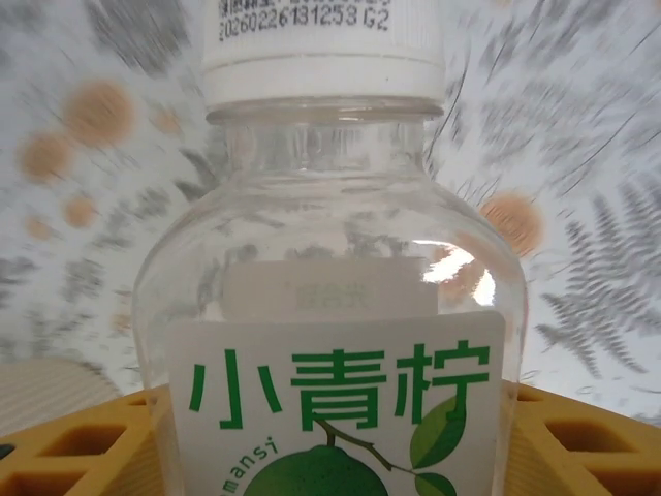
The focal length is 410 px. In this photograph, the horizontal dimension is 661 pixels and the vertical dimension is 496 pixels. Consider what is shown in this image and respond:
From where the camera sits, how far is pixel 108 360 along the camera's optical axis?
0.239 meters

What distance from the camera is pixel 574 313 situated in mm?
241

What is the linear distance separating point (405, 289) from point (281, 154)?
3.1 centimetres

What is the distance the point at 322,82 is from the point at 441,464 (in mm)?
62

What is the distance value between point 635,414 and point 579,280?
87 mm

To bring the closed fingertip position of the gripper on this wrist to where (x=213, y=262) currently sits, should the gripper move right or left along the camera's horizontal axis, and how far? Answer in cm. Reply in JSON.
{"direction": "left", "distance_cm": 1.9}

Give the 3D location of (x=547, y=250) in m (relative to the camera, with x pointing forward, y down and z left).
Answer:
(0.241, 0.001, -0.132)

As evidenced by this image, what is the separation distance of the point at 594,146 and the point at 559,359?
0.129 metres

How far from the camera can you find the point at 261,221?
0.063 metres

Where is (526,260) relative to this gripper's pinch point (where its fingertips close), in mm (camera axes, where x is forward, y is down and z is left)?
(147, -27, -117)

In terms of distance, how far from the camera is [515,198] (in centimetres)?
24.0

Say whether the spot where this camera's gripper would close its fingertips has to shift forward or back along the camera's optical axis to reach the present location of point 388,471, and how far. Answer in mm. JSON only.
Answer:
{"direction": "back", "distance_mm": 33}

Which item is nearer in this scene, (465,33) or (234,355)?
(234,355)

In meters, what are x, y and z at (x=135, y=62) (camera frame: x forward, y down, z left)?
(0.239, -0.110, 0.113)

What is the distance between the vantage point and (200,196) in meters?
0.239

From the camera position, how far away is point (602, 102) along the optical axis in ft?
0.790

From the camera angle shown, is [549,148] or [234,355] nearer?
[234,355]

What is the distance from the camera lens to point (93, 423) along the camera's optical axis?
72 mm

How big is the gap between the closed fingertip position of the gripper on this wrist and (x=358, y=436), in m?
0.035

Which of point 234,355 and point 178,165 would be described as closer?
point 234,355

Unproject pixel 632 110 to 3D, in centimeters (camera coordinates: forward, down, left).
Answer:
(24.1, -8.3, -18.3)

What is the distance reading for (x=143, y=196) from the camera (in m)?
0.239

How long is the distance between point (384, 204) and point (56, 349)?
25.1 centimetres

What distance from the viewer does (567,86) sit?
0.241 metres

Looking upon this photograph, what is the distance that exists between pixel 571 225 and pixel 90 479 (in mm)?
261
